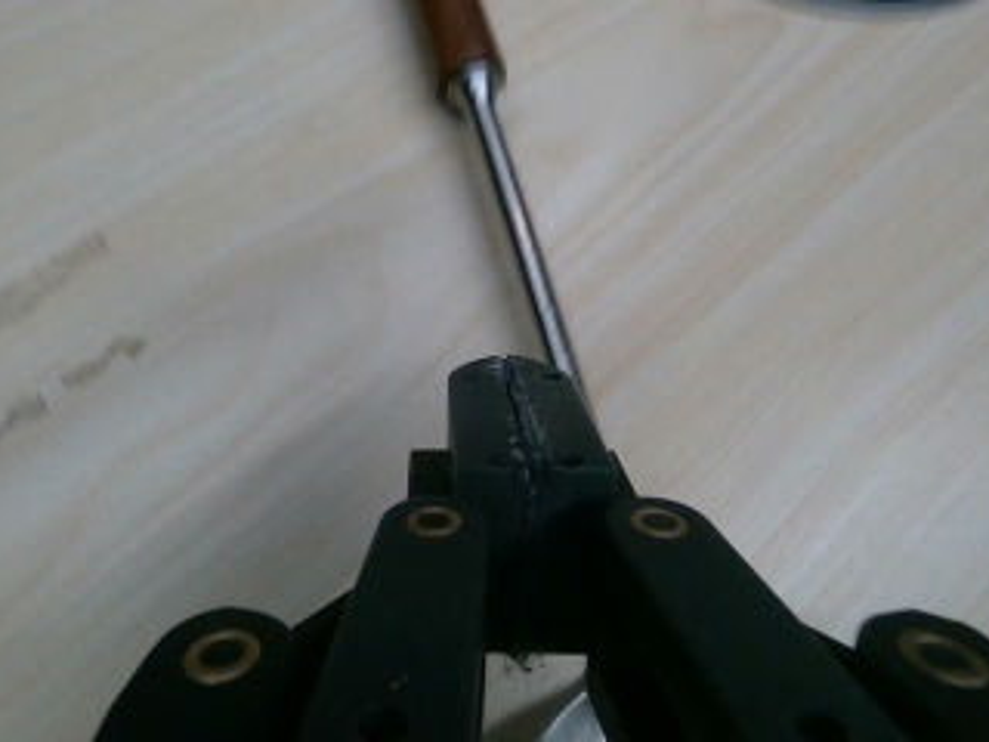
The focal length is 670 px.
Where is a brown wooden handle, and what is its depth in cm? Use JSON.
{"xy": [455, 47], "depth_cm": 16.5}
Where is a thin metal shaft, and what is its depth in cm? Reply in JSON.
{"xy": [474, 88], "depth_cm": 16.4}
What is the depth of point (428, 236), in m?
0.160
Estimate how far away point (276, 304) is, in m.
0.153
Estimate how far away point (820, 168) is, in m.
0.173
